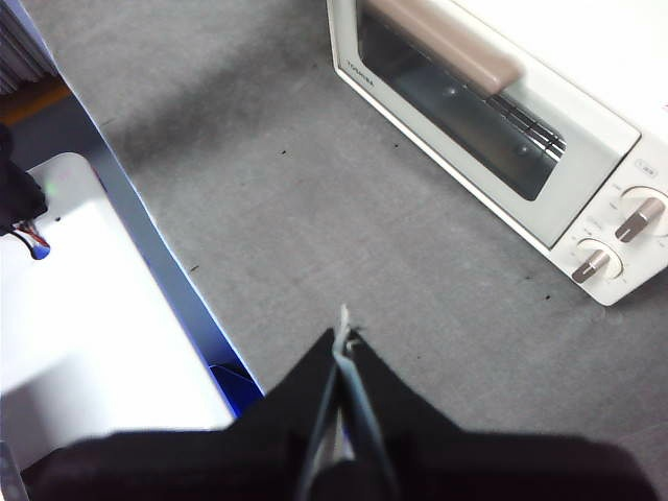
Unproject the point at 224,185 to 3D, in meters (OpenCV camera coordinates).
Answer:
(-0.124, -0.067, 0.498)

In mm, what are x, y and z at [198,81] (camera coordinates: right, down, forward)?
(-169, -198, 559)

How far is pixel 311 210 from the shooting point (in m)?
0.480

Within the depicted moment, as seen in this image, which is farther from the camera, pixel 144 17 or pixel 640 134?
pixel 144 17

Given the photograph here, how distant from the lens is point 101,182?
1.681 ft

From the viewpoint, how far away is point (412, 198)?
0.480 m

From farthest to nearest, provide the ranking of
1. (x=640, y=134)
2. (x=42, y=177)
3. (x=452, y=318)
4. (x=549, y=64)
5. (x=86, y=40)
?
(x=86, y=40) → (x=42, y=177) → (x=452, y=318) → (x=549, y=64) → (x=640, y=134)

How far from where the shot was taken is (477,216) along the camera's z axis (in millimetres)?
467

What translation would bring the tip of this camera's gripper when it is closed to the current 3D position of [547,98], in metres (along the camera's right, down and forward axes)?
(0.134, -0.124, 0.174)

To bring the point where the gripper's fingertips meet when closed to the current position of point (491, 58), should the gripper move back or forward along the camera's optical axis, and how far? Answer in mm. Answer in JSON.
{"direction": "forward", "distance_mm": 169}

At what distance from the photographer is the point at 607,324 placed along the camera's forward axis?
1.367 ft

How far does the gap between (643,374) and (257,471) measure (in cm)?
44.2

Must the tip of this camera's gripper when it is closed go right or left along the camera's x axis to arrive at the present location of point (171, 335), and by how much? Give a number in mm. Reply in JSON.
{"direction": "left", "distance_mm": 156}

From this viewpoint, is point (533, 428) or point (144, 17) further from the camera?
point (144, 17)

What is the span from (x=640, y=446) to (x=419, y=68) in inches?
14.25

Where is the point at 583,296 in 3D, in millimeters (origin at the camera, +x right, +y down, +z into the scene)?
(219, 43, 428)

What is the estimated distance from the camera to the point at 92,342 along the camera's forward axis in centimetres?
43.3

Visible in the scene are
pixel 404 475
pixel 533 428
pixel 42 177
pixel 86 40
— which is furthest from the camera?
pixel 86 40

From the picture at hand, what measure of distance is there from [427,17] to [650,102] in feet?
0.500

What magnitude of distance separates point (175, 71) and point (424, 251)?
1.214 ft

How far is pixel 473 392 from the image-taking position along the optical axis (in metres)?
0.399

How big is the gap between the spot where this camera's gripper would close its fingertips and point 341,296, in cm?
30.8

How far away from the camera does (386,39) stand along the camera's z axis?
429mm

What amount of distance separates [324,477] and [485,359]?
1.141ft

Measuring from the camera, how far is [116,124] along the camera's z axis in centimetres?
53.8

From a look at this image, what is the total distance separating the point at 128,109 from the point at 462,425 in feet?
1.604

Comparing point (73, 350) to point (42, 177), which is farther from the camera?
point (42, 177)
